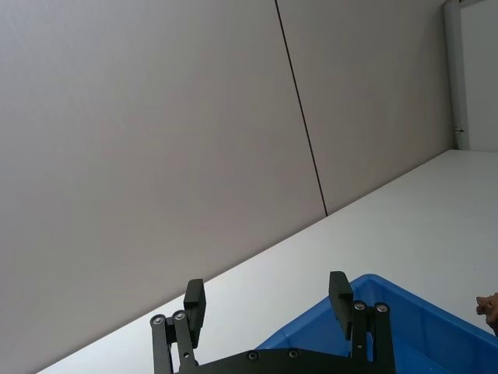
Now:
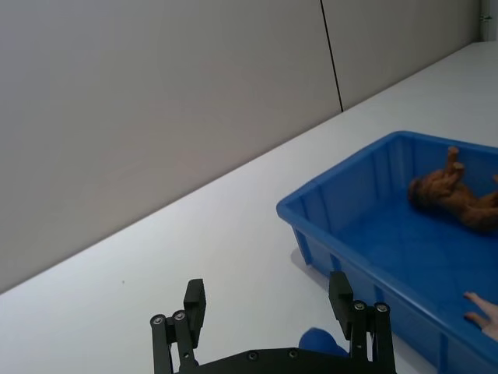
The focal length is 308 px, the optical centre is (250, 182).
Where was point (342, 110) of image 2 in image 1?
[326, 213]
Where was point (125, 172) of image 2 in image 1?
[103, 283]
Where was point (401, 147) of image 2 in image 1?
[373, 291]
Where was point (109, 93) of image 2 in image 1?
[95, 208]
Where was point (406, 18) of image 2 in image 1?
[385, 130]
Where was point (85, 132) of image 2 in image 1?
[67, 245]
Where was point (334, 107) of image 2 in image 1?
[318, 212]
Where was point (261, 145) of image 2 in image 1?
[244, 250]
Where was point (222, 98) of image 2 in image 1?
[206, 208]
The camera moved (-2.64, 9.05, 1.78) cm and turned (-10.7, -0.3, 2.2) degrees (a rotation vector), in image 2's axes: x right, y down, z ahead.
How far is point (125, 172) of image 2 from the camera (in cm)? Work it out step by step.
Match in image 1: (103, 283)
Lens distortion: small
Corrected for the turn = (103, 283) rotated by (10.7, 0.3, -2.2) degrees = (114, 227)
Disparity in y = 227 − 172 = 55 px
Pixels from centre = 227 − 182 = 45 px
Depth = (focal length × move down − pixels from centre × move ahead) / disparity = (308 × 9.05 − 45 × 1.78) / 55 = (2787.4 − 80.1) / 55 = 2707.3 / 55 = 49.2 cm
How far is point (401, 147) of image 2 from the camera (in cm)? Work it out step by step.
Match in image 1: (373, 291)
Lens distortion: small
Corrected for the turn = (373, 291) rotated by (10.7, 0.3, -2.2) degrees = (372, 225)
Disparity in y = 225 − 147 = 78 px
Pixels from centre = 225 − 182 = 43 px
Depth = (focal length × move down − pixels from centre × move ahead) / disparity = (308 × 9.05 − 43 × 1.78) / 78 = (2787.4 − 76.54) / 78 = 2710.86 / 78 = 34.8 cm
